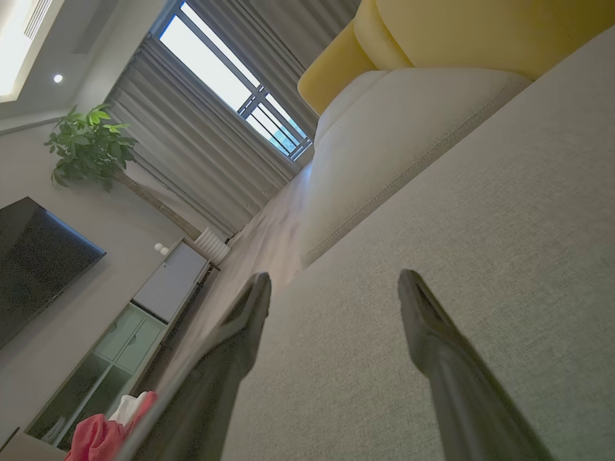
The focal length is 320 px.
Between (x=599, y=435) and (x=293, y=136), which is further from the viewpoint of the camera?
(x=293, y=136)

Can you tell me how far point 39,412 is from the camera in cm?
159.8

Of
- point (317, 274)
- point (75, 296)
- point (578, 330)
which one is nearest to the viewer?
point (578, 330)

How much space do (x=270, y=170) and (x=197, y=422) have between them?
397.9 cm

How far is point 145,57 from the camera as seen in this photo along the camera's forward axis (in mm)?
3546

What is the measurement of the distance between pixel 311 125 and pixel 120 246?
2329 millimetres

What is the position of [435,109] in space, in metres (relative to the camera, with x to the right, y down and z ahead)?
(0.250, -0.237, 0.616)

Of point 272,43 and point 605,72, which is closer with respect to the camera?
point 605,72

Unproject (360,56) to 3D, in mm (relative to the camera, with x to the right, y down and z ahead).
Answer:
(415, -1336, 2498)

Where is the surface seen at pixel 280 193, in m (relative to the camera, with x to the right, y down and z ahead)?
(-0.321, -0.444, 3.858)

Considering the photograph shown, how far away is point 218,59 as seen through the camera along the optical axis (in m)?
3.628

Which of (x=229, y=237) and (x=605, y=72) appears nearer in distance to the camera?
(x=605, y=72)

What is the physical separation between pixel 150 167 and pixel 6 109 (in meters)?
1.375

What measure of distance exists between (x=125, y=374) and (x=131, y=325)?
343 millimetres

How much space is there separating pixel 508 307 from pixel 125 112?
4.439 metres

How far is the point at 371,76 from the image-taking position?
5.971 feet

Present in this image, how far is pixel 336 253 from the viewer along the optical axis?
42.9 centimetres

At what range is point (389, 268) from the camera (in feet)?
0.966

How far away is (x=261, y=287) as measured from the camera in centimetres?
9.8

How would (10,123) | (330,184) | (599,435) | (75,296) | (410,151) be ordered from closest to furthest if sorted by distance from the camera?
(599,435) → (410,151) → (330,184) → (75,296) → (10,123)

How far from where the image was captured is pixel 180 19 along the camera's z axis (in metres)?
3.497

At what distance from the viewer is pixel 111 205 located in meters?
3.310

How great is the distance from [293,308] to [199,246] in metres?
3.164
